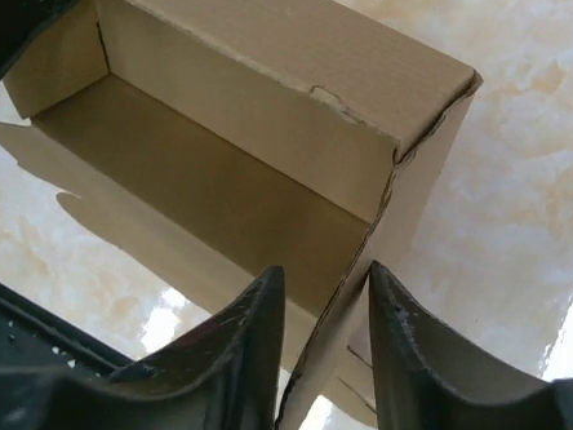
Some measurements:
fingertip-to-box at pixel (x=266, y=124) distance	4 inches
